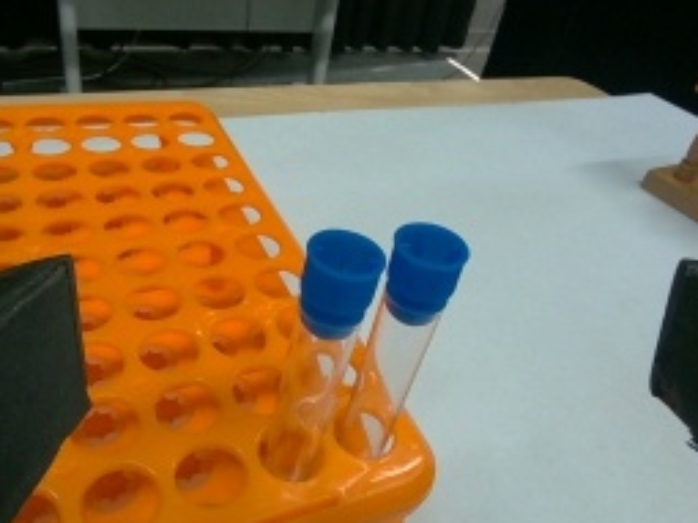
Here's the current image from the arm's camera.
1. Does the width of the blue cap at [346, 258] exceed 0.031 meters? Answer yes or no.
no
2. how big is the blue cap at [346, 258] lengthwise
approximately 0.02 meters
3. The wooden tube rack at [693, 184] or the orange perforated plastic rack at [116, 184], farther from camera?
the wooden tube rack
